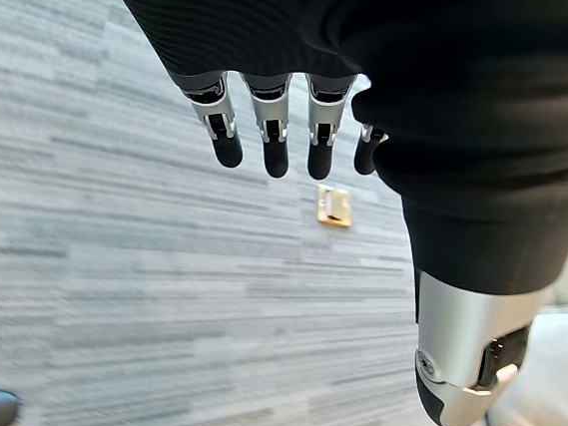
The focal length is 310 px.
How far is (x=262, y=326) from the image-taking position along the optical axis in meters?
0.675

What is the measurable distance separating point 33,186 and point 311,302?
59.9 cm

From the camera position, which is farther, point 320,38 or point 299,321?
point 299,321

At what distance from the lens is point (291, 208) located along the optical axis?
80.5cm

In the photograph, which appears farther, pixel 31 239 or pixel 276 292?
pixel 276 292

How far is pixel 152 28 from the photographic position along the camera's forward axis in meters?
0.080

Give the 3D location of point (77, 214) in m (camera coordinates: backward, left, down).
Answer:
(-0.562, 0.360, 0.004)

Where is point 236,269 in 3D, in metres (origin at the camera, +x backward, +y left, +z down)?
(-0.680, 0.105, 0.125)

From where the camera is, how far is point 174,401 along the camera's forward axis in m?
0.548

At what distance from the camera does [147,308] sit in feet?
1.872

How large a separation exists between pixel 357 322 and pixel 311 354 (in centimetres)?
16.9

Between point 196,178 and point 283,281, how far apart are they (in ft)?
1.011

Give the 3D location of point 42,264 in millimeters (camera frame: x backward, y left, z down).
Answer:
(-515, 390, 85)

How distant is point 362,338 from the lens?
0.809m

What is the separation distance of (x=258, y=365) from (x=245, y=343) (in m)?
0.056

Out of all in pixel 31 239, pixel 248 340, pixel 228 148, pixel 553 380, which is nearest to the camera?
pixel 228 148

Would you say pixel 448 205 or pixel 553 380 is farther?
pixel 553 380

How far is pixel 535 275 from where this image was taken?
0.055 metres

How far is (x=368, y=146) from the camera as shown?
155 mm

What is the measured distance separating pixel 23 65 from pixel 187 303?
521 millimetres

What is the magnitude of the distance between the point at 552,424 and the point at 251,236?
3.232ft

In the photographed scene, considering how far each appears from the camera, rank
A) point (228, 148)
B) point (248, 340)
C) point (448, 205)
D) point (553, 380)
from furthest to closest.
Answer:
point (553, 380)
point (248, 340)
point (228, 148)
point (448, 205)

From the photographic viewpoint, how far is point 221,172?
72.7cm
